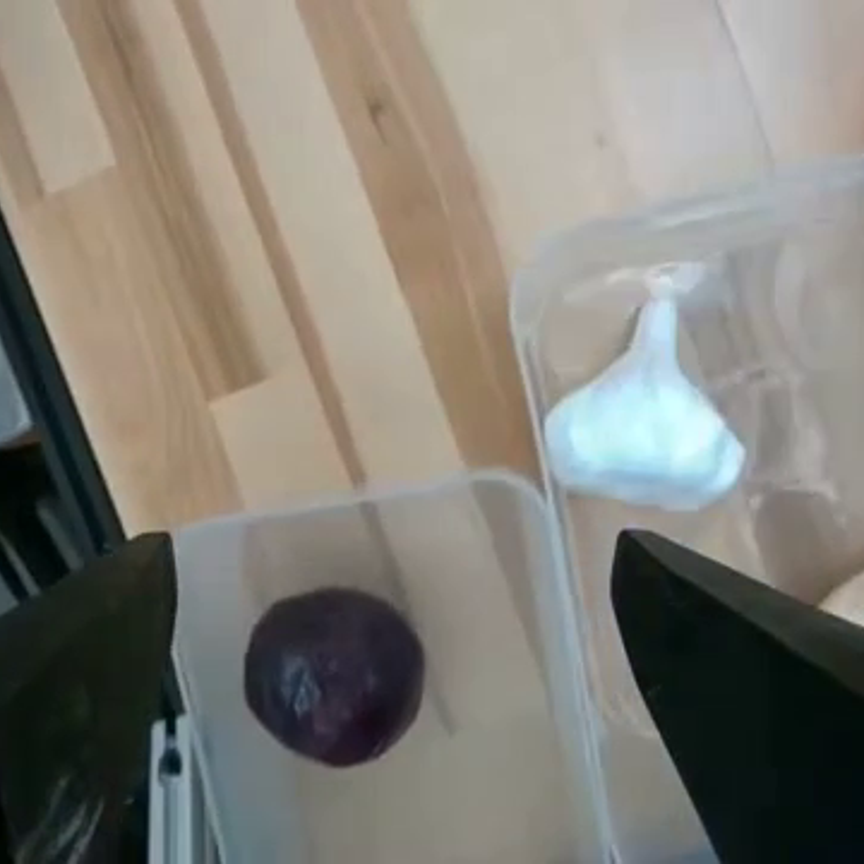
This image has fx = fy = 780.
The width across the dark purple round fruit at <332, 656> works out to 6.4 centimetres.
The range from the camera to the dark purple round fruit at <332, 656> is 26.7 centimetres.
